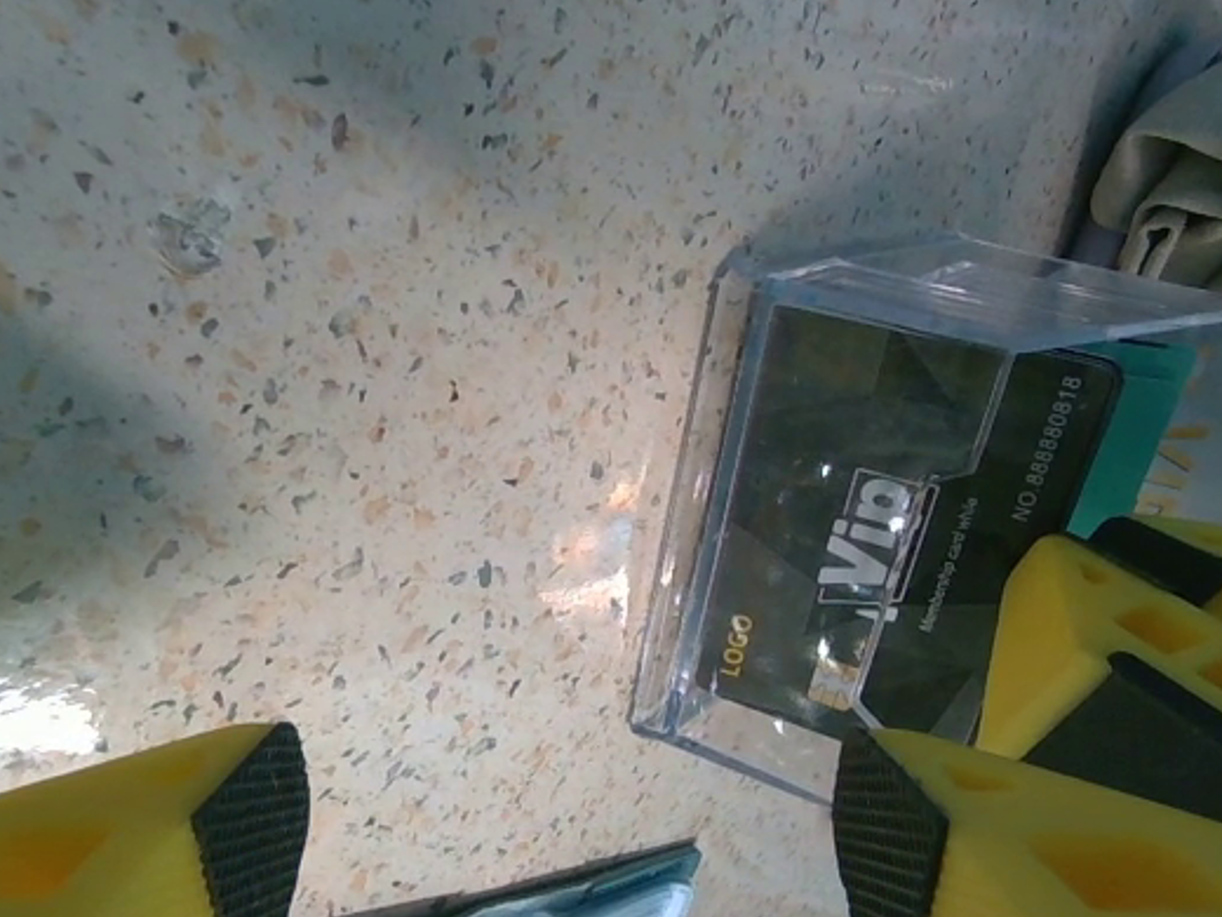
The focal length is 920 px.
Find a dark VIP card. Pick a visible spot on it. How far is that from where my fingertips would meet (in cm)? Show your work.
Where the fingertips would meet: at (569, 772), depth ~ 9.3 cm
Dark VIP card: at (868, 412), depth ~ 15.9 cm
Ahead = object depth - fingertip depth = 15.9 - 9.3 = 6.6 cm
Right of the fingertips ~ 5.3 cm
Down from the fingertips ~ -3.8 cm
Distance = sqrt(ahead**2 + right**2 + down**2) = sqrt(6.6**2 + 5.3**2 + (-3.8)**2) = 9.3 cm
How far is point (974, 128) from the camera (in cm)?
20.7
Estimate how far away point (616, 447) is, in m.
0.16
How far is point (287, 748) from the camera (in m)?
0.09
